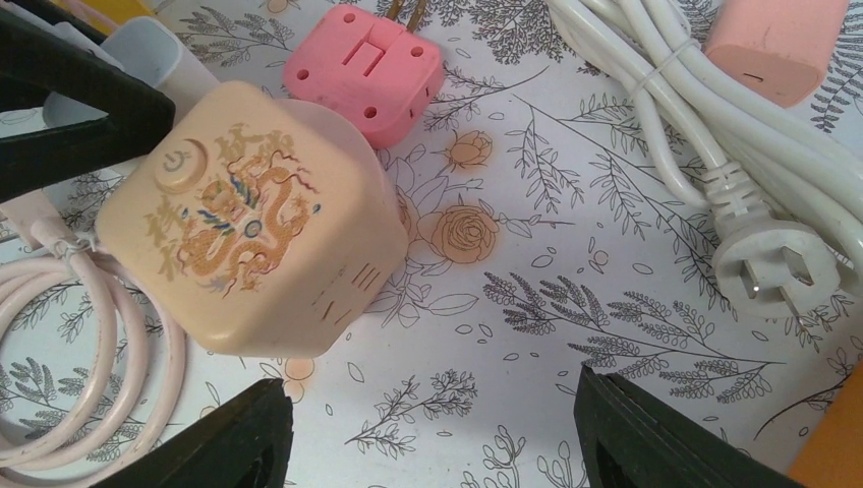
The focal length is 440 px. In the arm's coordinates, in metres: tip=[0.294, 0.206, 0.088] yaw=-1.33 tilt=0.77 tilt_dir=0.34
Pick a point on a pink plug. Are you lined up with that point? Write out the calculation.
Pink plug: pixel (363, 68)
Going straight down, the gripper lands at: (464, 399)
Error right in the image ≈ -0.042 m
Error up in the image ≈ 0.141 m
Image right, in the arm's axes = (cos(yaw), sin(yaw)) = (cos(-1.33), sin(-1.33)) = (0.238, -0.971)
Image up, in the arm's axes = (-sin(yaw), cos(yaw)) = (0.971, 0.238)
Move = error right × image right + error up × image up = -0.042 × (0.238, -0.971) + 0.141 × (0.971, 0.238) = (0.127, 0.074) m
New position = tip + move = (0.294, 0.206) + (0.127, 0.074) = (0.421, 0.280) m
Distance to move = √(0.127² + 0.074²) = 0.147 m
Lined up (within 0.02 m)? 0.147 ≥ 0.02, so no
